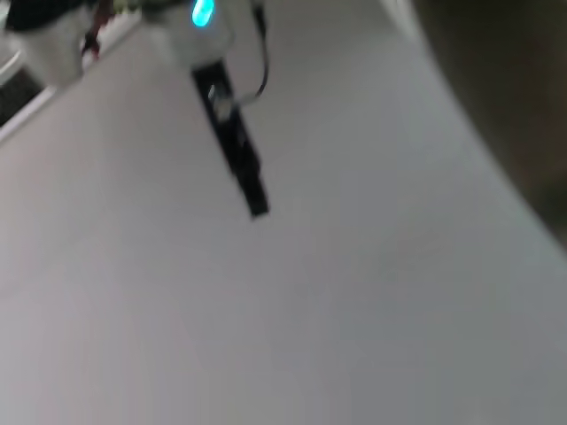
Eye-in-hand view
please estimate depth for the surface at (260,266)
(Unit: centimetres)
53.5 centimetres
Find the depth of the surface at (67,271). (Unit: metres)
0.626 metres
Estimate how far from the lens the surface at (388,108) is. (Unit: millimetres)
538 millimetres
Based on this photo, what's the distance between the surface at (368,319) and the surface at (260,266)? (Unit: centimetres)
11.8 centimetres
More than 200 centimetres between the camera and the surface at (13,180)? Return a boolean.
false
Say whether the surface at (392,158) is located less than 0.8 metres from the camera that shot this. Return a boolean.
true
